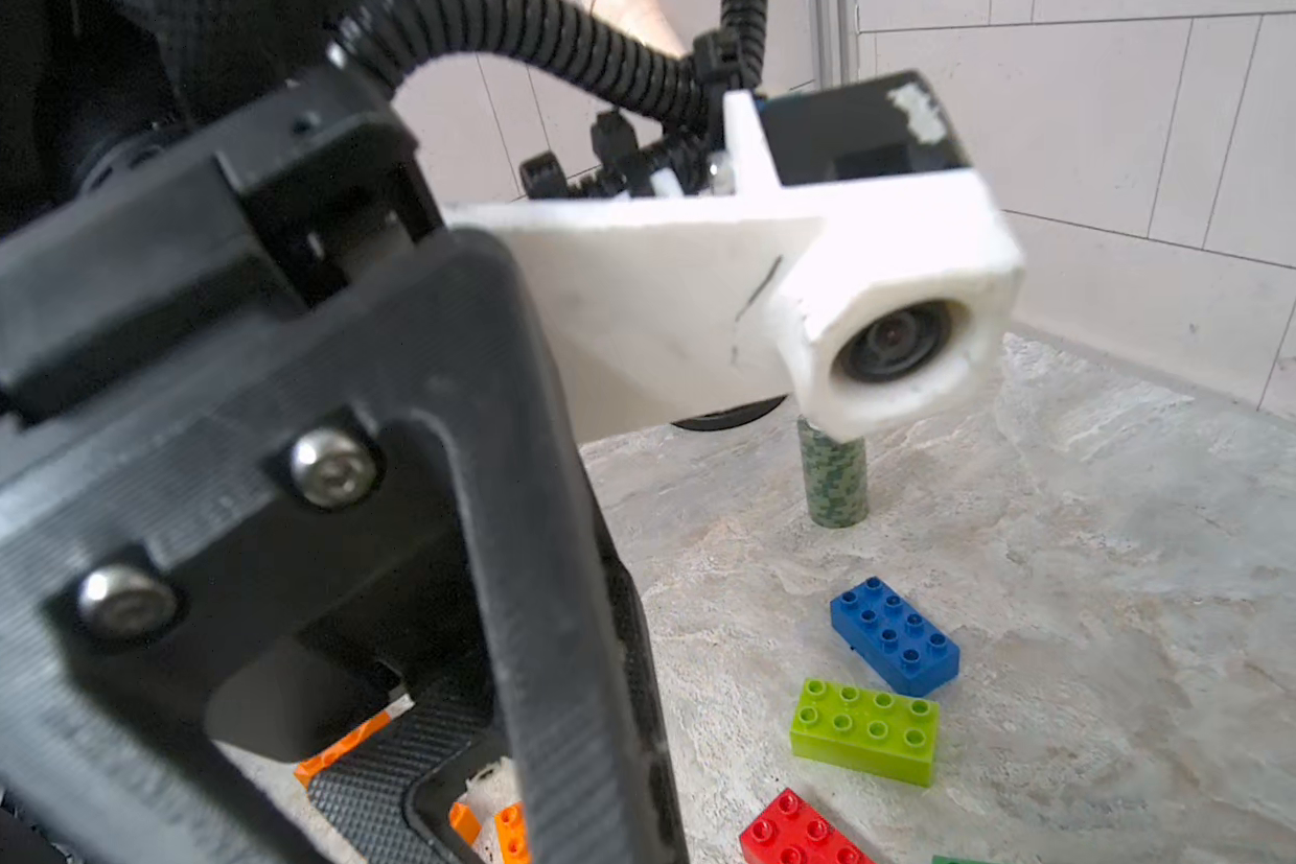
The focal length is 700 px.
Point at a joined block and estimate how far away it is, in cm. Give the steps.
Pixel: (868, 730)
Endpoints: (795, 712), (937, 746)
Apparent span = √((937 − 795)² + (746 − 712)²) = 146 px
Real span ≈ 6.6 cm
Distance from the camera = focal length × real span / apparent span = 700 × 6.6 / 146 = 31.6 cm
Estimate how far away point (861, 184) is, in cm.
9.4
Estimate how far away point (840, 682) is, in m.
0.362
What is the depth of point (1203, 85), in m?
0.414
